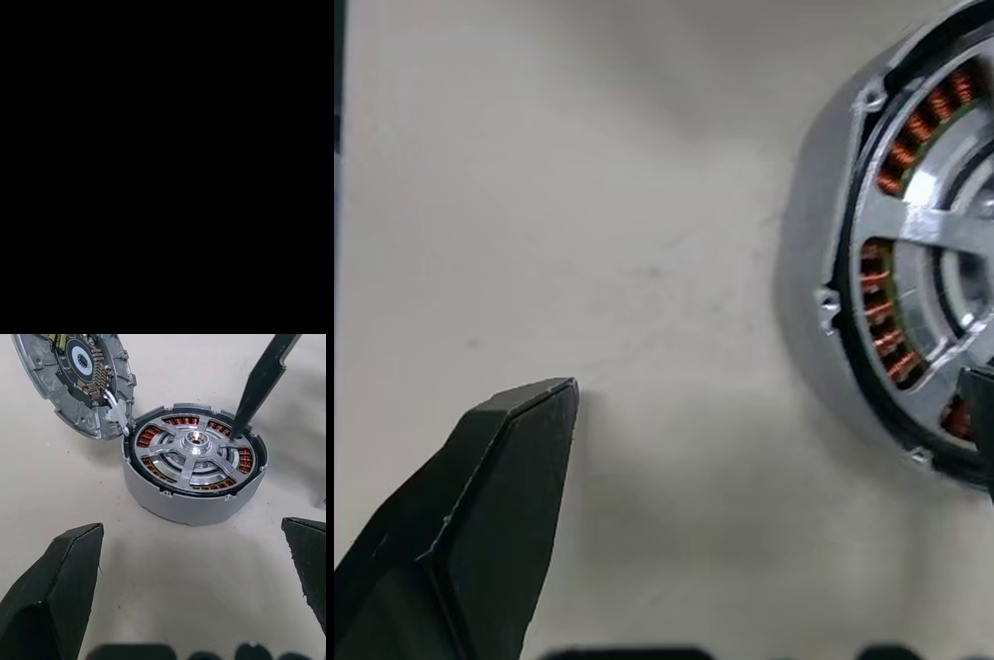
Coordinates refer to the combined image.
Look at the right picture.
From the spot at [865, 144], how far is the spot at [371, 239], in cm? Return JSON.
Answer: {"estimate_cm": 9}
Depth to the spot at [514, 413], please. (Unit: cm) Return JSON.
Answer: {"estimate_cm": 8}
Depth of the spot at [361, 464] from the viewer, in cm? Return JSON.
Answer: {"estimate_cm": 11}
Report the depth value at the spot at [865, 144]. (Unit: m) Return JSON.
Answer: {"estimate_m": 0.10}
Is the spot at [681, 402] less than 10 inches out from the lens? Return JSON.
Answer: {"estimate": true}
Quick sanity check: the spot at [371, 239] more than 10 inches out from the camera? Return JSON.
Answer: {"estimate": false}
